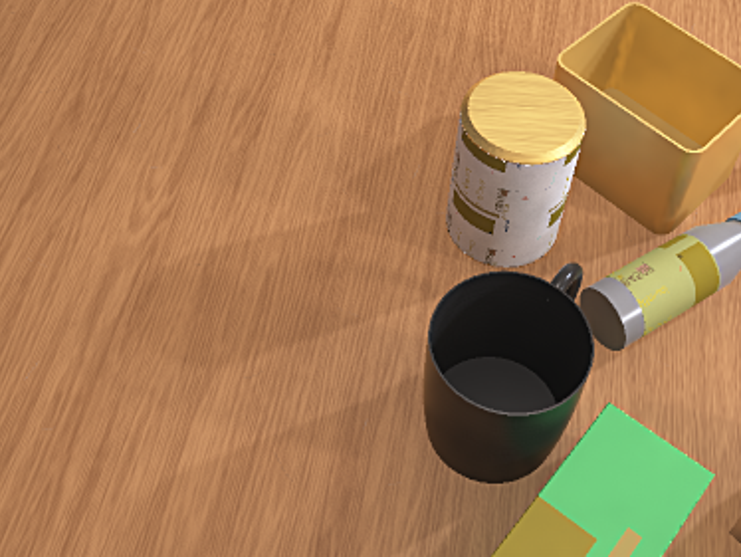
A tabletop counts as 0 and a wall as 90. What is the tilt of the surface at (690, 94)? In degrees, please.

90 deg.

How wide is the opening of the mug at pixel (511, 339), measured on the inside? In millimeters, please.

84 mm.

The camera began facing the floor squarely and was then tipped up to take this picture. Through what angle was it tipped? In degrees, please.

35 deg.

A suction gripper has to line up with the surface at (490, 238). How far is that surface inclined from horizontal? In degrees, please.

90 deg.

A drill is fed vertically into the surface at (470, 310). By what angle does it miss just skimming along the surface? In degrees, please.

1 deg.

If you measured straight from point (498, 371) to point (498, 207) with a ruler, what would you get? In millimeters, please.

97 mm.

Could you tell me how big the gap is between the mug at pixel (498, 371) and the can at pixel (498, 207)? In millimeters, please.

42 mm.

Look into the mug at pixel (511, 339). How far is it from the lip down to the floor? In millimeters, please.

82 mm.

